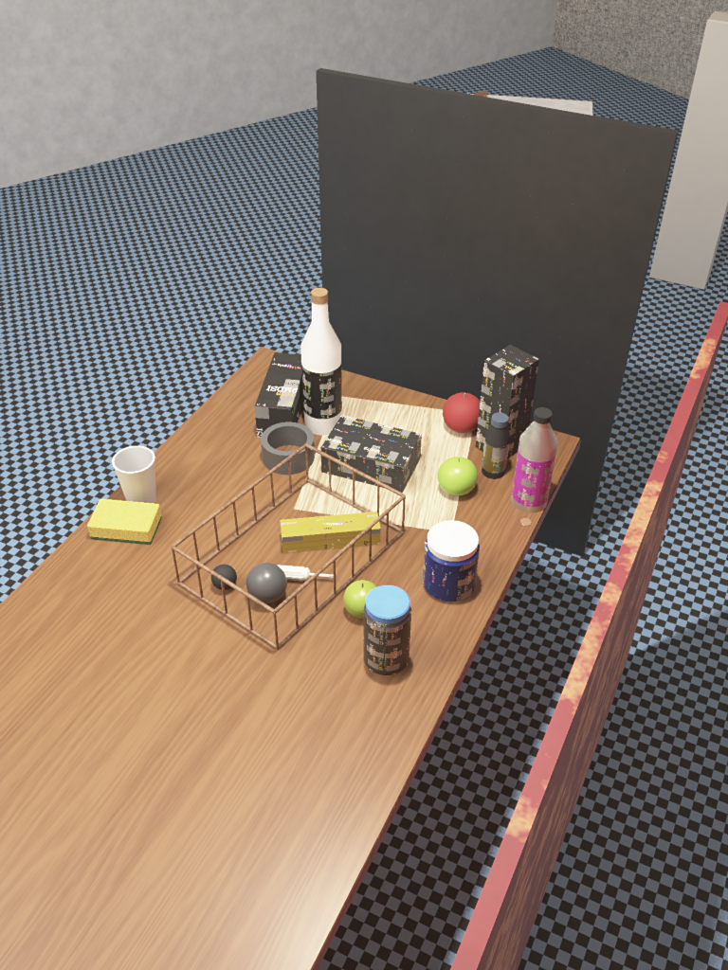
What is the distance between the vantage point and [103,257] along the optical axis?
3.721 meters

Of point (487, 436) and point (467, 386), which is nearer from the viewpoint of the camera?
point (487, 436)

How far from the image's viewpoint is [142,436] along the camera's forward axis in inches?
114.42

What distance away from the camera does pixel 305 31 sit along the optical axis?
15.126ft

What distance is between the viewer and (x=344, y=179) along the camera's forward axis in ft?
7.097

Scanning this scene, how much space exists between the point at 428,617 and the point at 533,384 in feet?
1.649

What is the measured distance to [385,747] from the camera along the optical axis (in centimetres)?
138.8

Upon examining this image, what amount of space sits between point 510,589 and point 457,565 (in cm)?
95.7

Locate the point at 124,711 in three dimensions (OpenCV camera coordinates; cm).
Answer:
(-35.4, 33.6, 143.2)

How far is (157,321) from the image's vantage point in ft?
11.092

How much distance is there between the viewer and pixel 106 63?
13.584 feet

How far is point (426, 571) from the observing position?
1.580 meters

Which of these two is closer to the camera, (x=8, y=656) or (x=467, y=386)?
(x=8, y=656)

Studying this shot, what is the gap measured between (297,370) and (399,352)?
1.662ft

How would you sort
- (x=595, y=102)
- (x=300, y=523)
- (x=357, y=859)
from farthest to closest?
1. (x=595, y=102)
2. (x=300, y=523)
3. (x=357, y=859)

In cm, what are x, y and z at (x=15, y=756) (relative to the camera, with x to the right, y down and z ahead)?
(-49.5, 38.6, 137.5)

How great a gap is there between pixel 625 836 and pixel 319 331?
117.9 cm
